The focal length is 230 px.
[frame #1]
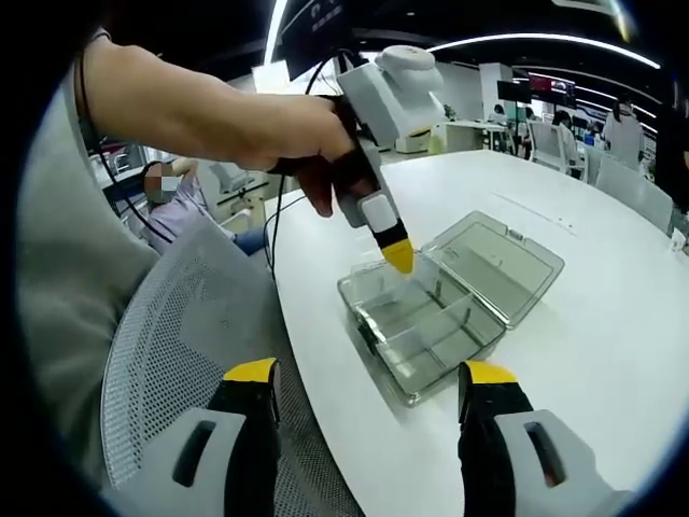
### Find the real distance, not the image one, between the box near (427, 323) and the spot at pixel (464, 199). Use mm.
Roughly 439 mm.

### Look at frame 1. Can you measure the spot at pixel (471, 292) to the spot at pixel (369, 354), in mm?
Close to 130 mm.

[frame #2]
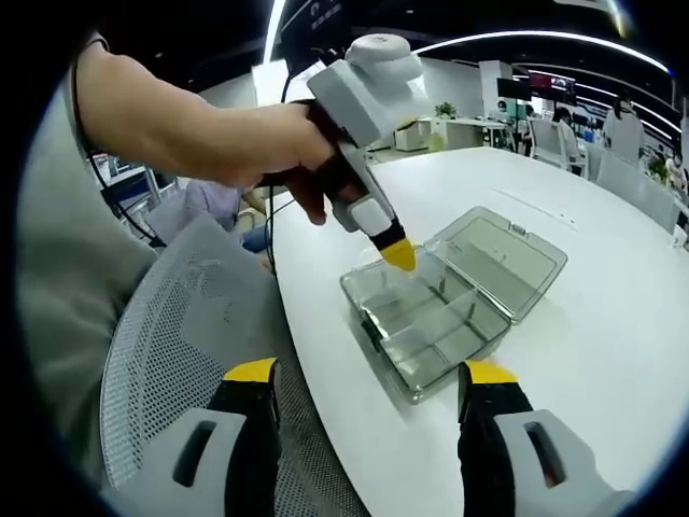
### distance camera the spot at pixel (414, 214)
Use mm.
Estimated at 474 mm.

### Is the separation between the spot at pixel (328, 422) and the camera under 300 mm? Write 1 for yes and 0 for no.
1

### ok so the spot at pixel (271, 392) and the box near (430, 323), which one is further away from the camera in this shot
The box near (430, 323) lies farther out.

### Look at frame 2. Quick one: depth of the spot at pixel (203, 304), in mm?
Around 201 mm.

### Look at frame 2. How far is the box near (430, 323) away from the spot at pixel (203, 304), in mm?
That's roughly 240 mm.

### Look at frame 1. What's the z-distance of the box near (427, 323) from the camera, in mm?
I'd say 201 mm.

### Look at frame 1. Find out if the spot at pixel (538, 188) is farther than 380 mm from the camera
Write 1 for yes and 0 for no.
1

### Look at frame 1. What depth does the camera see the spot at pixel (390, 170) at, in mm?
Depth: 825 mm.

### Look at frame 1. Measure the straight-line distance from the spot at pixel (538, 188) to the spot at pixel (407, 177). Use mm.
Around 469 mm, point to point.

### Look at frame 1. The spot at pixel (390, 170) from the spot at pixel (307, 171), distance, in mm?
~718 mm

